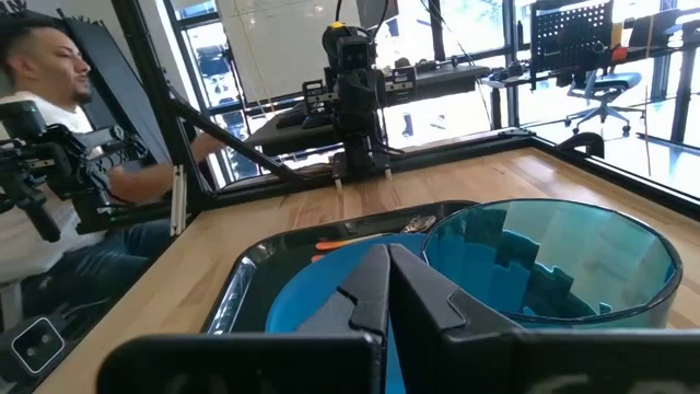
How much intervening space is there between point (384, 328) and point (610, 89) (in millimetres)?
4173

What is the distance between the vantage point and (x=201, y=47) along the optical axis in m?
3.311

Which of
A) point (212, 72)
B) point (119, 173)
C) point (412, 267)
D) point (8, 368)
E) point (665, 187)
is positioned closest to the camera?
point (412, 267)

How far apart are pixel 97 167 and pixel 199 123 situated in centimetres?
30.2

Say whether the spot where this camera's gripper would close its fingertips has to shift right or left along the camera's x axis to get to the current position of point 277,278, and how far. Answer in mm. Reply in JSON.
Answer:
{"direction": "left", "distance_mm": 114}

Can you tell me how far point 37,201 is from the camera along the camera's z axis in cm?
70.7

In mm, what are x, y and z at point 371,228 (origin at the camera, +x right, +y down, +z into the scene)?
(21, 43, 524)

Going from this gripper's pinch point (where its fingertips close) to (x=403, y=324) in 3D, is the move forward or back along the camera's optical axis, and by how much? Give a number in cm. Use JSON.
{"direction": "back", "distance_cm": 2.6}

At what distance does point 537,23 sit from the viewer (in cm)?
240.2

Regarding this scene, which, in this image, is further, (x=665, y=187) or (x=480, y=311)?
(x=665, y=187)

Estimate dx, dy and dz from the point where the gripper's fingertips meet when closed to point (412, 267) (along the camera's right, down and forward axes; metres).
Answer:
(0.003, -0.002, -0.023)

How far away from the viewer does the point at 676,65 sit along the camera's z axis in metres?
3.035

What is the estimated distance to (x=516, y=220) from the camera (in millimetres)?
171

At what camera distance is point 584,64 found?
8.100 feet

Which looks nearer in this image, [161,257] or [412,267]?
[412,267]

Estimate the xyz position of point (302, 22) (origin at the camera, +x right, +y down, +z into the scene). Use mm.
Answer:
(-477, -1539, 3085)

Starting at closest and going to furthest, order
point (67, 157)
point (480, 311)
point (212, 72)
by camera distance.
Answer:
1. point (480, 311)
2. point (67, 157)
3. point (212, 72)

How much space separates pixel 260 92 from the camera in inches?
130.90

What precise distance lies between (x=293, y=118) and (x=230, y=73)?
8.231 feet

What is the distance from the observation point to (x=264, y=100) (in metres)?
3.354

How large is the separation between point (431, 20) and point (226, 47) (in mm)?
2303

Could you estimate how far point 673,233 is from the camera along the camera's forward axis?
0.395 m

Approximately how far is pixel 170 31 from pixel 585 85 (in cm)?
392.2

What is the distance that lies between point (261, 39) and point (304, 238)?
3.097 meters

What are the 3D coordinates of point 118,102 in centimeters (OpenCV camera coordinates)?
(-173.7, -70.1, 256.0)

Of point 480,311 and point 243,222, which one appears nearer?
point 480,311

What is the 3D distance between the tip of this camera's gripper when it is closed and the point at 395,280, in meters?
0.023
